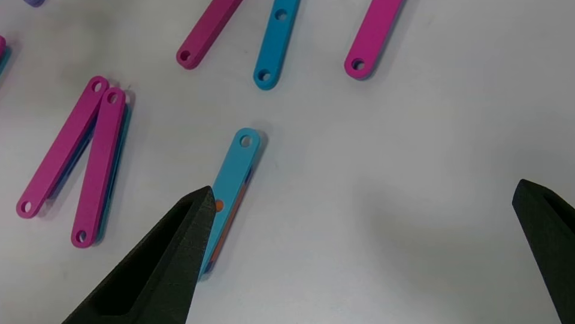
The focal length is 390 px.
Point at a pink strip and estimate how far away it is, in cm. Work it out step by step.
Pixel: (53, 165)
Edge pixels: (23, 217), (104, 78)
Span in pixels = sqrt((104 - 23)**2 + (217 - 78)**2) = 161 px
True span ~ 12.9 cm
Depth = focal length * true span / span in pixels = 390 * 12.9 / 161 = 31.2 cm
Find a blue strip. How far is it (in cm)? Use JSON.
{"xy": [282, 17], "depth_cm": 30.4}
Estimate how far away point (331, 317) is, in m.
0.257
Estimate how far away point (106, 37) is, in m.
0.339
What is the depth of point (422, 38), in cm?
27.8
